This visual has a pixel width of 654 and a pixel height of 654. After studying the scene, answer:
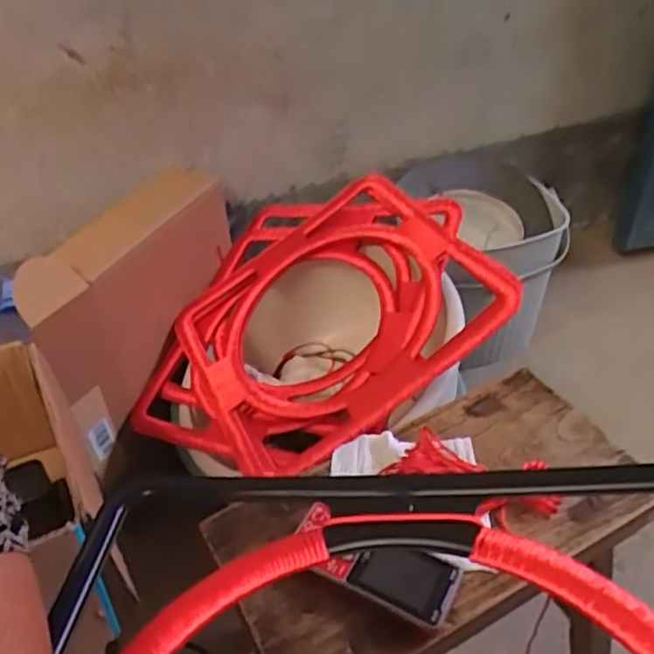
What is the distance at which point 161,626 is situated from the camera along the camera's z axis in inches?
11.65

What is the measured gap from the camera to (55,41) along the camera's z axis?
73.0cm

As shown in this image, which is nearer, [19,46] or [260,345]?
[19,46]

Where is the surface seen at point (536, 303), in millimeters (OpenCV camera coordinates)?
(383, -42, 1203)

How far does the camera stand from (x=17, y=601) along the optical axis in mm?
260

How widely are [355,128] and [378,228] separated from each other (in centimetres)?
25.9

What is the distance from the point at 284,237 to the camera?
1.01 m

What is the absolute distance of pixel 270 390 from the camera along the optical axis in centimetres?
80.1

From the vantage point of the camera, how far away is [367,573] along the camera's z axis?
1.628 ft

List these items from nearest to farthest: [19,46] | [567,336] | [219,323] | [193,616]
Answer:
1. [193,616]
2. [19,46]
3. [219,323]
4. [567,336]

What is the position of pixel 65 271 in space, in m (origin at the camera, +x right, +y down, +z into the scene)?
(-0.285, -0.060, 0.716)

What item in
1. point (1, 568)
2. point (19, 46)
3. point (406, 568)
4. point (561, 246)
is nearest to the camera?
point (1, 568)

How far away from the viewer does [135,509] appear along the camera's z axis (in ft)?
2.70

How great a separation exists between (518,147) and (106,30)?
0.82m

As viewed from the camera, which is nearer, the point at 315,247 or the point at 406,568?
the point at 406,568

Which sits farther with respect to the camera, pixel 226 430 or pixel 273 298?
pixel 273 298

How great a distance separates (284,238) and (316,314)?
0.20 meters

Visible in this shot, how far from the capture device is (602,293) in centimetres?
137.0

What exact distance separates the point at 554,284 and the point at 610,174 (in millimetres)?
290

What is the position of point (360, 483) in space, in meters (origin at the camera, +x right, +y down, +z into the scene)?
(0.018, 0.084, 0.352)

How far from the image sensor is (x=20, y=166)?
0.85 m

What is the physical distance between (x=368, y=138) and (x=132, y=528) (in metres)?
0.72

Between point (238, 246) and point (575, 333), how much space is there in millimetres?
752
